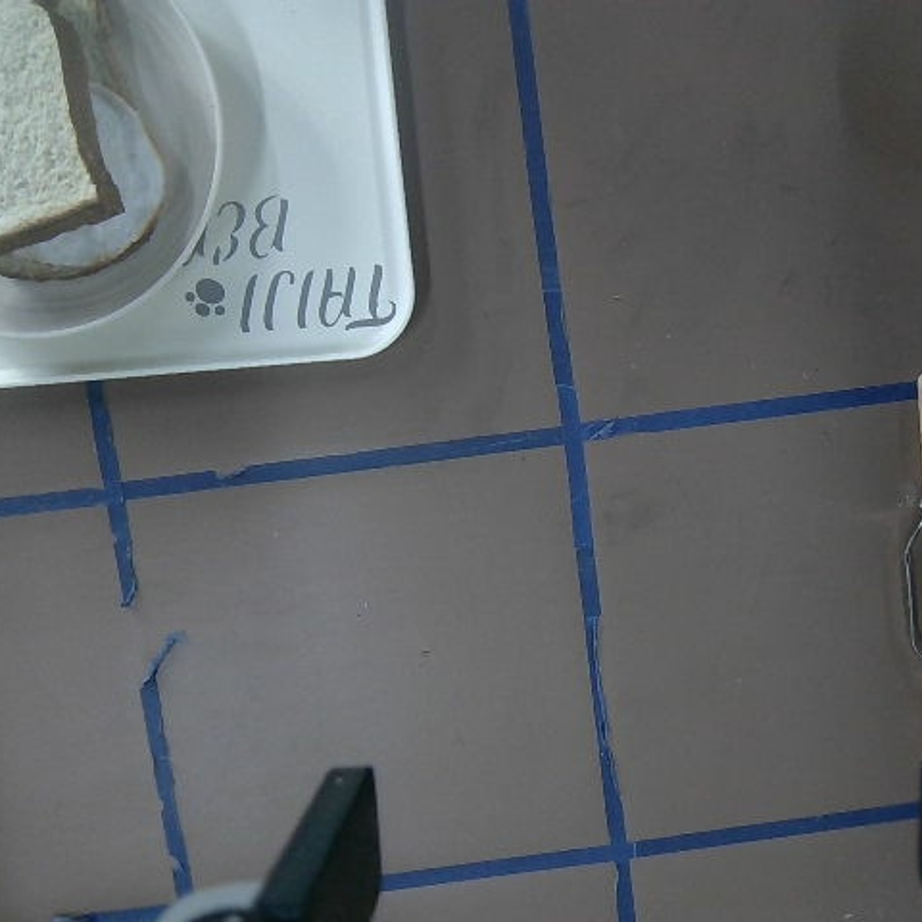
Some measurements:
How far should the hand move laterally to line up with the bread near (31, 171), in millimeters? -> left by 258
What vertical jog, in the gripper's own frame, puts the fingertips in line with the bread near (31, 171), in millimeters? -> up by 160
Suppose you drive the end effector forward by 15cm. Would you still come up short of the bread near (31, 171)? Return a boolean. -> true
